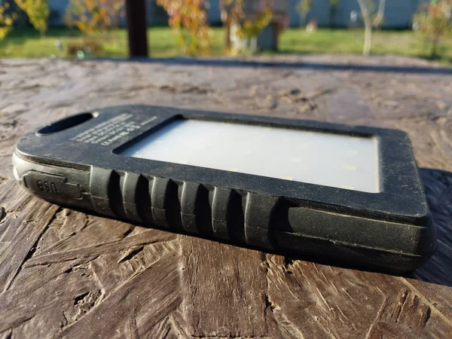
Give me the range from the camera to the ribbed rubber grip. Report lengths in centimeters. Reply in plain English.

Relative to the camera, the ribbed rubber grip sits at a depth of 18.2 centimetres.

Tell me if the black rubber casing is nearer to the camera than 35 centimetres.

yes

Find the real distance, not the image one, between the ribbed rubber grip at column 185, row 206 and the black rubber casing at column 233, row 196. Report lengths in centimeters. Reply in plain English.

A straight line from the ribbed rubber grip at column 185, row 206 to the black rubber casing at column 233, row 196 would be 1.5 centimetres long.

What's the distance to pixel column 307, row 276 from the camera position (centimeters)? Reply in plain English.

The distance from the camera to pixel column 307, row 276 is 17.8 centimetres.

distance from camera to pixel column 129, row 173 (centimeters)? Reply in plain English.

Looking through the camera, pixel column 129, row 173 is about 18.7 centimetres away.

